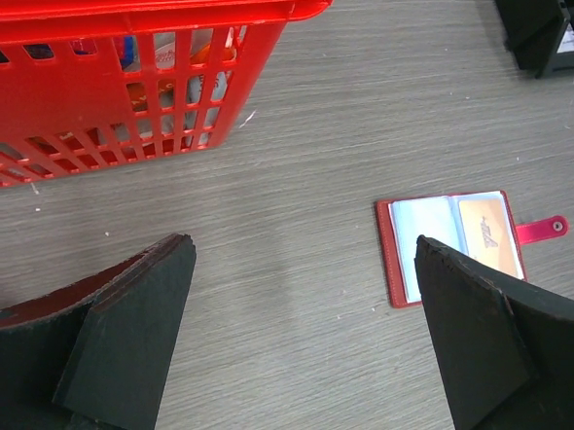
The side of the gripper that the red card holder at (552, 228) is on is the right.
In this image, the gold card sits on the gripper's right.
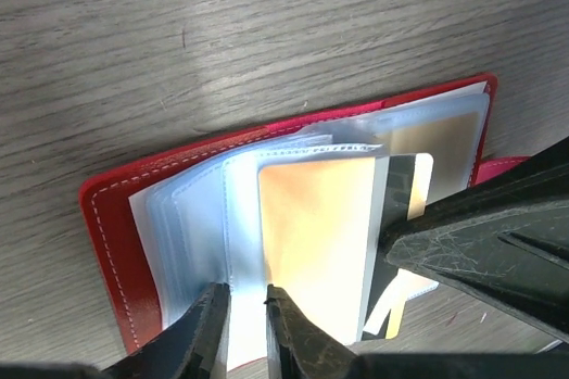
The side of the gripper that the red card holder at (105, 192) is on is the left.
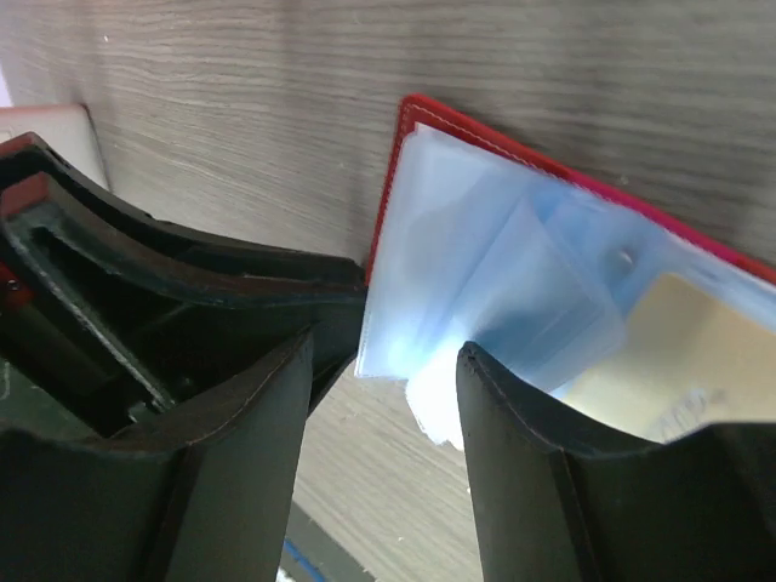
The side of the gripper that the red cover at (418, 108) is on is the right.
